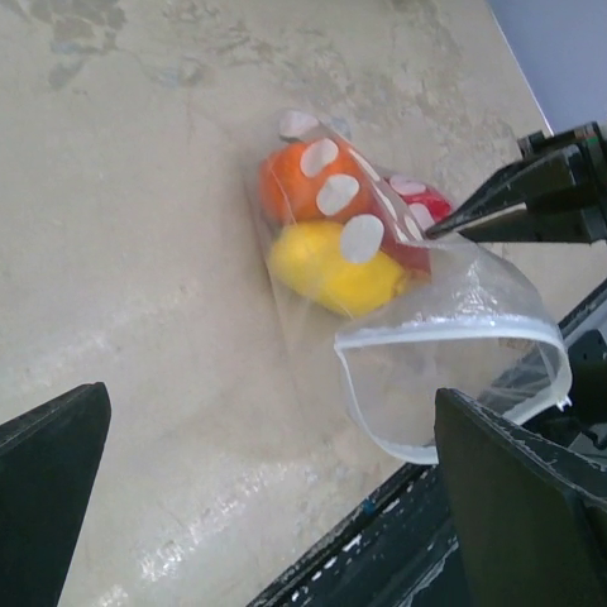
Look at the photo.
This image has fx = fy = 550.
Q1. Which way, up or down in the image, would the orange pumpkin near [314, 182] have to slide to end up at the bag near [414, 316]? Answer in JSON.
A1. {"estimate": "down"}

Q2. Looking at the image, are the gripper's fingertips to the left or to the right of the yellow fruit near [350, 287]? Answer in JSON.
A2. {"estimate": "left"}

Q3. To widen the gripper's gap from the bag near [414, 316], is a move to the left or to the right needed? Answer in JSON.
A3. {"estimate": "left"}

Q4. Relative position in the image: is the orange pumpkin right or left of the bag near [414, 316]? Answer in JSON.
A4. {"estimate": "left"}

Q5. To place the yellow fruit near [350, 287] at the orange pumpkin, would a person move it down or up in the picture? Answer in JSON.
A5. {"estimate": "up"}

